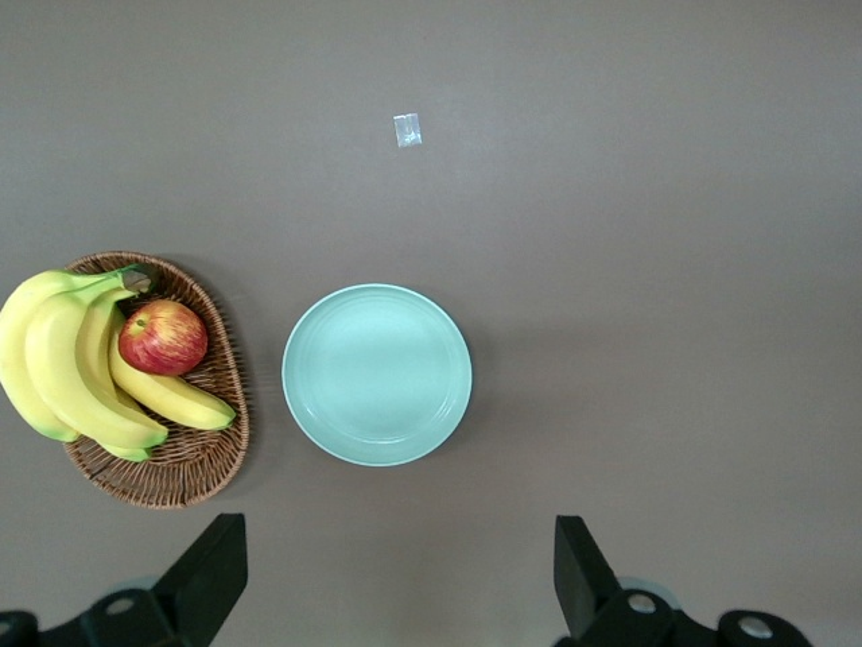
> will need to grip the plate, how wide is it
19.8 cm
> Estimate the real-world distance between the small pale scrap at (407, 130) and the plate at (377, 375).
25.4 cm
